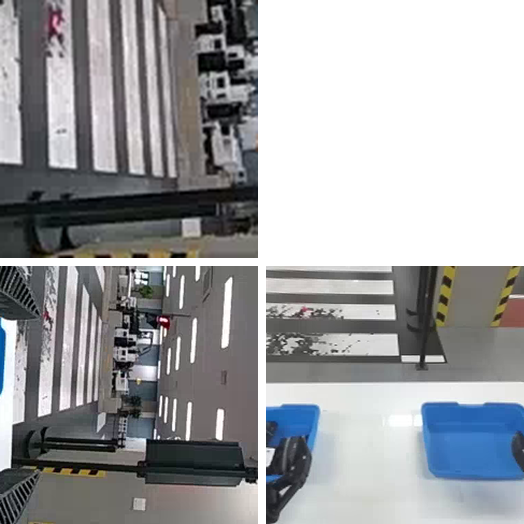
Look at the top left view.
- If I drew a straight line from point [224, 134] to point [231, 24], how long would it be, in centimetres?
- About 165.1 cm.
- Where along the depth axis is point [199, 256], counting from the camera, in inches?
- Roughly 91.8 in.
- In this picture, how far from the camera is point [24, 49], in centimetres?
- Looks like 255.6 cm.
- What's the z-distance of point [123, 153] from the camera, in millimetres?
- 4208 mm or so.
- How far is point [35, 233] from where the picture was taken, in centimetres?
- Estimated at 249.8 cm.
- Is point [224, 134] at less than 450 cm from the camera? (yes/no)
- no
